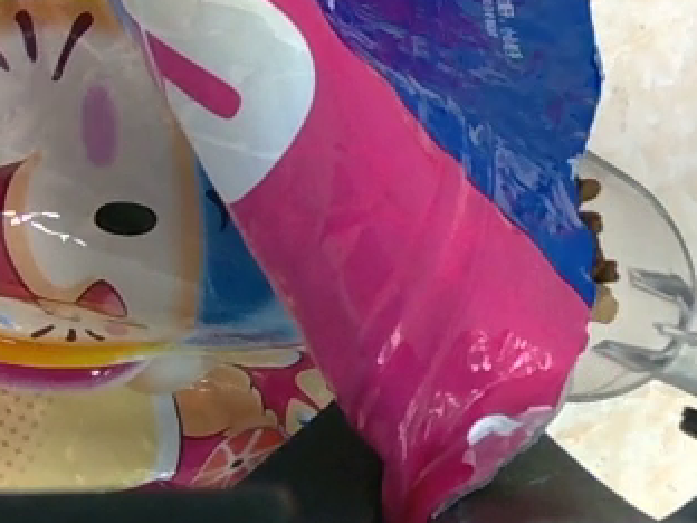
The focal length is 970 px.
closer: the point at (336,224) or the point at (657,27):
The point at (336,224)
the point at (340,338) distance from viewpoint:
3.5 inches
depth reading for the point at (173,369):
6.7 inches
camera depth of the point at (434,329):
3.5 inches
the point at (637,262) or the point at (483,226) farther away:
The point at (637,262)
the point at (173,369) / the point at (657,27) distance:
12.5 inches
